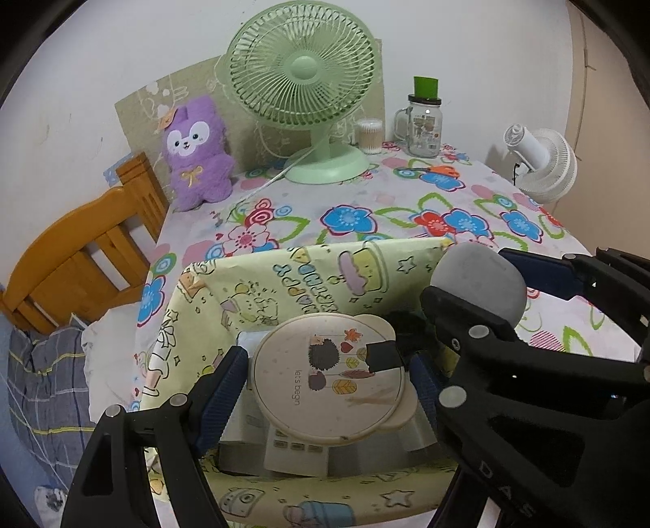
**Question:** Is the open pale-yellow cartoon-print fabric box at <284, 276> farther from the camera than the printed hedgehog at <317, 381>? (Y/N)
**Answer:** Y

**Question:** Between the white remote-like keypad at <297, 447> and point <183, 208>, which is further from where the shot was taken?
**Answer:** point <183, 208>

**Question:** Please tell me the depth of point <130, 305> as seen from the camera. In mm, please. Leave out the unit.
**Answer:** 376

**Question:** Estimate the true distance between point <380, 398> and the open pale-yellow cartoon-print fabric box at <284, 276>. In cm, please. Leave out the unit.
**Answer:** 10.3

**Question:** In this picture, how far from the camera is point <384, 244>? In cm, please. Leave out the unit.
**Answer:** 15.8

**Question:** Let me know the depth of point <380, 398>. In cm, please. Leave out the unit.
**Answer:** 10.1

